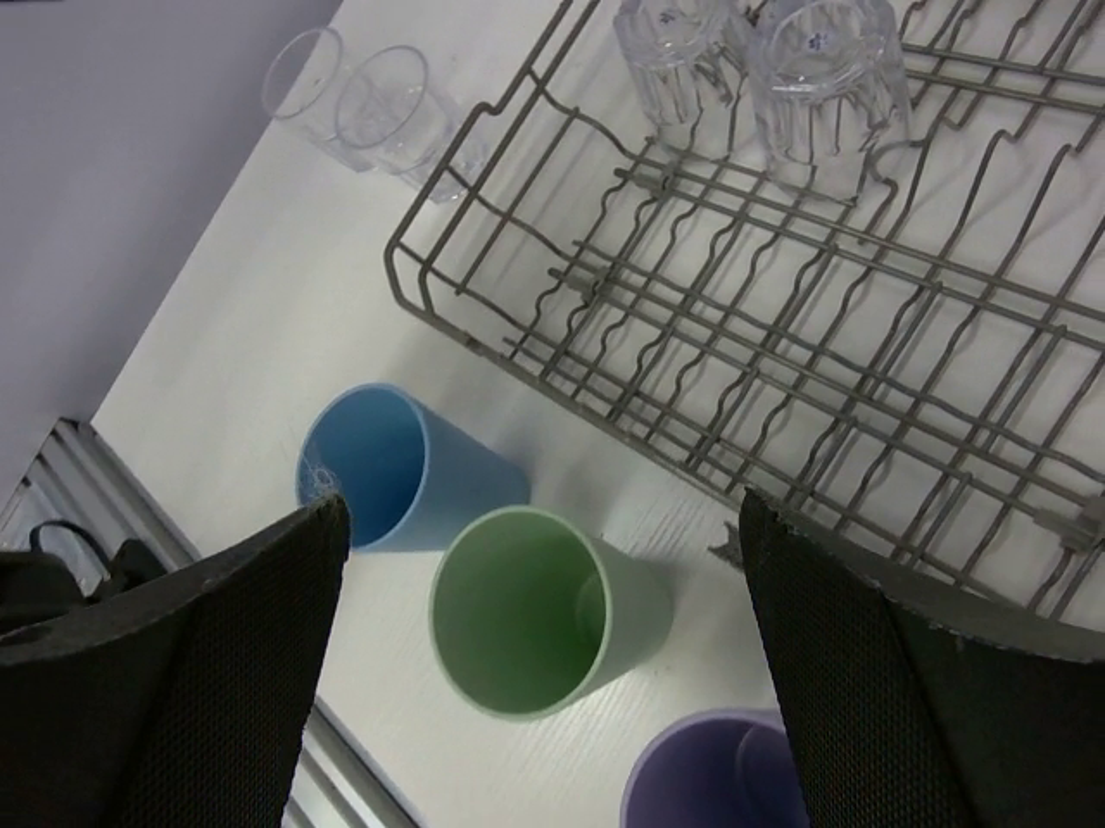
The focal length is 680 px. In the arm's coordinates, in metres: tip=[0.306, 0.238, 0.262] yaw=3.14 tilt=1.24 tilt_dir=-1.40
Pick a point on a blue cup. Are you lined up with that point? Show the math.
Blue cup: at (427, 482)
Spot straight below the gripper: (747, 591)
Error right in the image ≈ -0.121 m
Error up in the image ≈ 0.047 m
Image right, in the arm's axes = (cos(yaw), sin(yaw)) = (cos(3.14), sin(3.14)) = (-1.000, 0.002)
Image up, in the arm's axes = (-sin(yaw), cos(yaw)) = (-0.002, -1.000)
Move = error right × image right + error up × image up = -0.121 × (-1.000, 0.002) + 0.047 × (-0.002, -1.000) = (0.121, -0.047) m
Goal = tip + move = (0.306, 0.238) + (0.121, -0.047) = (0.427, 0.191) m
Length of the move = √(0.121² + (-0.047)²) = 0.130 m
Lined up (within 0.02 m)? 0.130 ≥ 0.02, so no
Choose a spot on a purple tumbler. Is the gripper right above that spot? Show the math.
Purple tumbler: at (719, 768)
Spot straight below the gripper: (747, 591)
Error right in the image ≈ -0.015 m
Error up in the image ≈ -0.082 m
Image right, in the arm's axes = (cos(yaw), sin(yaw)) = (cos(3.14), sin(3.14)) = (-1.000, 0.002)
Image up, in the arm's axes = (-sin(yaw), cos(yaw)) = (-0.002, -1.000)
Move = error right × image right + error up × image up = -0.015 × (-1.000, 0.002) + (-0.082) × (-0.002, -1.000) = (0.015, 0.082) m
Goal = tip + move = (0.306, 0.238) + (0.015, 0.082) = (0.321, 0.320) m
Length of the move = √(0.015² + 0.082²) = 0.083 m
Lined up (within 0.02 m)? 0.083 ≥ 0.02, so no
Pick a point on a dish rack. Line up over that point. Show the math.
Dish rack: at (884, 357)
Spot straight below the gripper: (747, 591)
Error right in the image ≈ 0.086 m
Error up in the image ≈ 0.117 m
Image right, in the arm's axes = (cos(yaw), sin(yaw)) = (cos(3.14), sin(3.14)) = (-1.000, 0.002)
Image up, in the arm's axes = (-sin(yaw), cos(yaw)) = (-0.002, -1.000)
Move = error right × image right + error up × image up = 0.086 × (-1.000, 0.002) + 0.117 × (-0.002, -1.000) = (-0.086, -0.117) m
Goal = tip + move = (0.306, 0.238) + (-0.086, -0.117) = (0.220, 0.121) m
Length of the move = √((-0.086)² + (-0.117)²) = 0.145 m
Lined up before the move (within 0.02 m)? 0.145 ≥ 0.02, so no
